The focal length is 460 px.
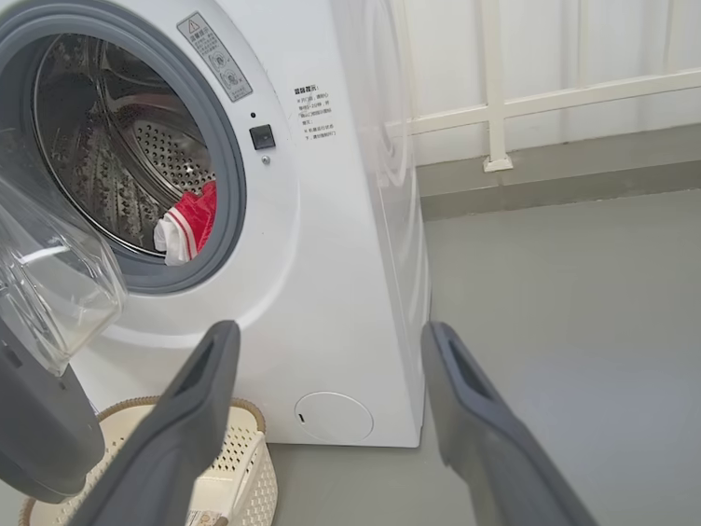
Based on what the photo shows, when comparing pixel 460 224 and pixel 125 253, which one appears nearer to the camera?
pixel 125 253

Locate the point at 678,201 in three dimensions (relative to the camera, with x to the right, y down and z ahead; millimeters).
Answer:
(714, -133, 1028)

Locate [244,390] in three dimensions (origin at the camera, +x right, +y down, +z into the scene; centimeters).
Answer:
(-13.7, 16.7, 58.4)

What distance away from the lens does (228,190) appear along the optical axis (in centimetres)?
45.4

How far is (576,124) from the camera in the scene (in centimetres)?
116.7

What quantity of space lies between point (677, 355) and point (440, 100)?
724 mm

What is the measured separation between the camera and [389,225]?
0.481 metres

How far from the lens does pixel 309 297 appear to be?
485 mm

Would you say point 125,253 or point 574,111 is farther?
point 574,111

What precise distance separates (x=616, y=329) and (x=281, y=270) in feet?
1.775

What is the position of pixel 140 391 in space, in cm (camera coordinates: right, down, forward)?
(-29.9, 18.4, 62.7)

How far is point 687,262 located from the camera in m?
0.831

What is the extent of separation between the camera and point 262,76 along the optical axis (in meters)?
0.387

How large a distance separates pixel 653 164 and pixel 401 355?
890 mm

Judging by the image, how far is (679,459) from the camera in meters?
0.522

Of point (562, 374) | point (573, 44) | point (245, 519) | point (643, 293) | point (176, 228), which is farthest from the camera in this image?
point (573, 44)

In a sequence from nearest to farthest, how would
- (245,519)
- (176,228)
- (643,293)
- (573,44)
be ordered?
(245,519) < (176,228) < (643,293) < (573,44)

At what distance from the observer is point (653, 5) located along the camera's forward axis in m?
0.982

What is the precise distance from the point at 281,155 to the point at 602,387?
1.725 ft

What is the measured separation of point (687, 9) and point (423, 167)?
63.5 centimetres

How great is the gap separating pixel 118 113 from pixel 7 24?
285mm

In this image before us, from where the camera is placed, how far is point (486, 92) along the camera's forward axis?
42.25 inches

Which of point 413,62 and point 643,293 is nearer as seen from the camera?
point 643,293
